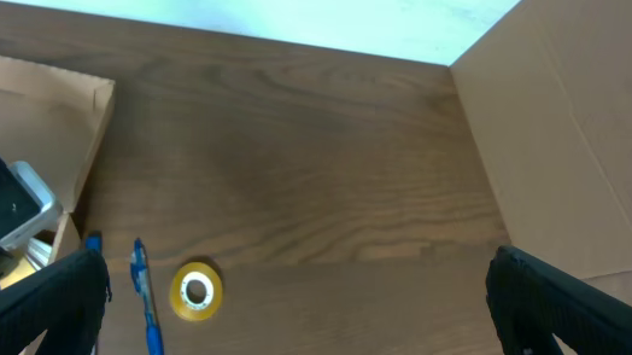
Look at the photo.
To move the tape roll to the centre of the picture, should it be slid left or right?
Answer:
right
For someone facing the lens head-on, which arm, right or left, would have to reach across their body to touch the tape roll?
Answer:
left
